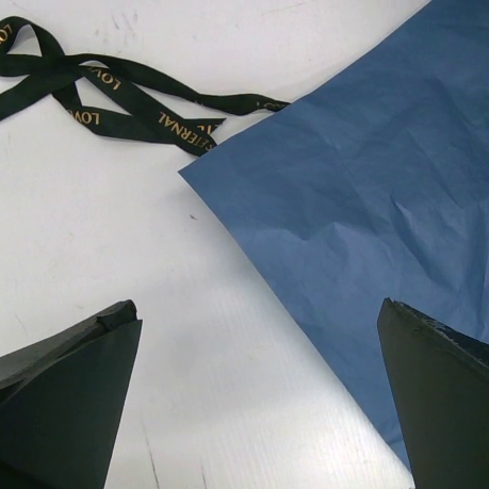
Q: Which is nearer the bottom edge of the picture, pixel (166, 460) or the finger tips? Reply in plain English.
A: Pixel (166, 460) is closer to the bottom edge than the finger tips.
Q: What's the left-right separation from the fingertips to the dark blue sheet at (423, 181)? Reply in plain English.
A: 0.136 metres to the right, roughly.
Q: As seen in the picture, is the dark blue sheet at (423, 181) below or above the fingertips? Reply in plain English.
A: The dark blue sheet at (423, 181) appears above the fingertips in the picture.
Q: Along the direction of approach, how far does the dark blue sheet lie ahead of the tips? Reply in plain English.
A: 0.194 metres or so.
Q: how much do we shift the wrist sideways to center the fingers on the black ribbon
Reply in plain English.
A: It's 0.197 metres to the left.
